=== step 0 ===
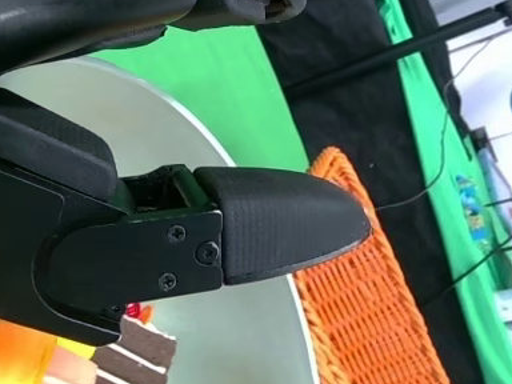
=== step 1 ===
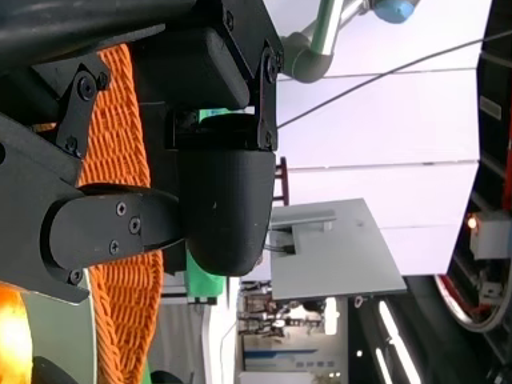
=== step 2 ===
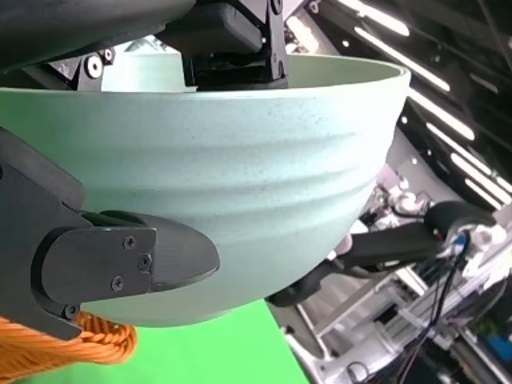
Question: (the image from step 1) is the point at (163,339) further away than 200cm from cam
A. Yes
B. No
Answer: A

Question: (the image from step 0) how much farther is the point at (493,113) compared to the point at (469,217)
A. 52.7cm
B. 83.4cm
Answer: B

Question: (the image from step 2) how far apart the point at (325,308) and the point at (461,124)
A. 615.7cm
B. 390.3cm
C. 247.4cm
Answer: B

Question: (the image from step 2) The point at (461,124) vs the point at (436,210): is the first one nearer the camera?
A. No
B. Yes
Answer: A

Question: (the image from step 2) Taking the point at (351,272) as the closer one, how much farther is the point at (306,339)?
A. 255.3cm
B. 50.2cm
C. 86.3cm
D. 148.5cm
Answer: D

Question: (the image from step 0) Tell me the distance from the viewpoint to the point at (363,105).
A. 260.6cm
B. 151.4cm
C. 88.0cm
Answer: C

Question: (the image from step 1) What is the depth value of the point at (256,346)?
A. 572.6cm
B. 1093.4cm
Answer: A

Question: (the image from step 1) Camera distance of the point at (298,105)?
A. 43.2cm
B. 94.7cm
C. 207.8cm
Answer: C

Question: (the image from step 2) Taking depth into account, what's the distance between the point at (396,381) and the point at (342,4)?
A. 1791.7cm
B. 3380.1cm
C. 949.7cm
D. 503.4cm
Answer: D

